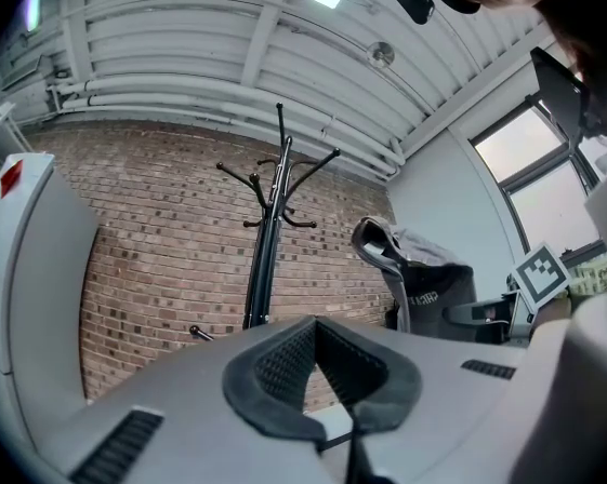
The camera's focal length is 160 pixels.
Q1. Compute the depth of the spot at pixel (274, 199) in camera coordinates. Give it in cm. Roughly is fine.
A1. It's 44 cm away.

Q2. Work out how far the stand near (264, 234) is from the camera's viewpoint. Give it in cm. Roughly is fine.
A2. 40 cm, roughly.

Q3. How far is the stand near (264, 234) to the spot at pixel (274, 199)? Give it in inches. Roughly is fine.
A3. Around 4 in.

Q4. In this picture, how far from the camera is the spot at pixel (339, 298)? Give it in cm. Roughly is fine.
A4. I'd say 118 cm.

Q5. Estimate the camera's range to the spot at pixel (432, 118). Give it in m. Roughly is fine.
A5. The spot at pixel (432, 118) sits about 1.24 m away.

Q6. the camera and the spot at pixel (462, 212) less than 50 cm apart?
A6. no

